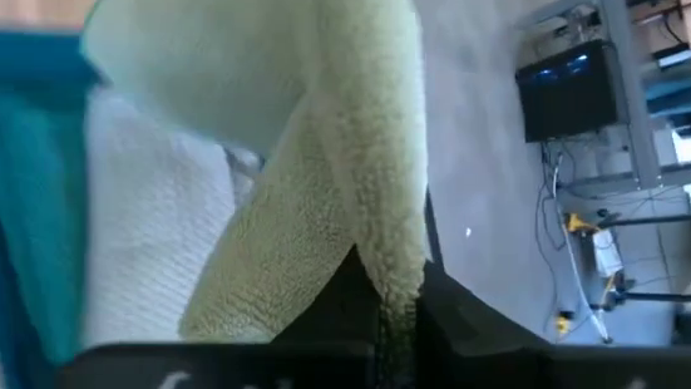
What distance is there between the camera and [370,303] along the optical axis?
0.233 feet

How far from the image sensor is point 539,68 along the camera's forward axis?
2.54m

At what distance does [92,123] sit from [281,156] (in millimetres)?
168

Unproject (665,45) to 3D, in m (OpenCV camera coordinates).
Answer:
(1.965, -0.914, 2.534)

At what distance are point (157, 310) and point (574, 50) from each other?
9.081 feet

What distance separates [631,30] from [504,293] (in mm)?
1744

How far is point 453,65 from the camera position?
7.093ft

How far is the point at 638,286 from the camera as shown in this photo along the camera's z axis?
3.33 metres

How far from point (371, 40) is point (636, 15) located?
3.24 metres

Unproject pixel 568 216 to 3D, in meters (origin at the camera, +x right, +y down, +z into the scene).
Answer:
(1.548, 0.153, 2.854)

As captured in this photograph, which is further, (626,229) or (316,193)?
(626,229)

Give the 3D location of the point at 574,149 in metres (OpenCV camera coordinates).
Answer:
(1.596, -0.309, 2.863)

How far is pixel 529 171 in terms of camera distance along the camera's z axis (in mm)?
2615

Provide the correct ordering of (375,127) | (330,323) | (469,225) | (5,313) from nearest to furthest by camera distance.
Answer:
(330,323)
(375,127)
(5,313)
(469,225)

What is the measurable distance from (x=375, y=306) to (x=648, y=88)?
124.87 inches

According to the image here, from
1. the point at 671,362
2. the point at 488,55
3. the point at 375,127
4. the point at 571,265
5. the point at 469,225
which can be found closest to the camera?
the point at 671,362

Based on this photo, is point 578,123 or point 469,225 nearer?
point 469,225

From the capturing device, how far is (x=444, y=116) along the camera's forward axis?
2.05m

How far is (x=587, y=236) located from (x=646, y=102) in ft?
3.25

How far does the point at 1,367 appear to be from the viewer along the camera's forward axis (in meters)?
0.20

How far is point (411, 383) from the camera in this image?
7.8 centimetres

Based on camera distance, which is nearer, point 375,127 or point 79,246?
point 375,127

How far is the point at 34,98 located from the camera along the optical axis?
21.2 centimetres
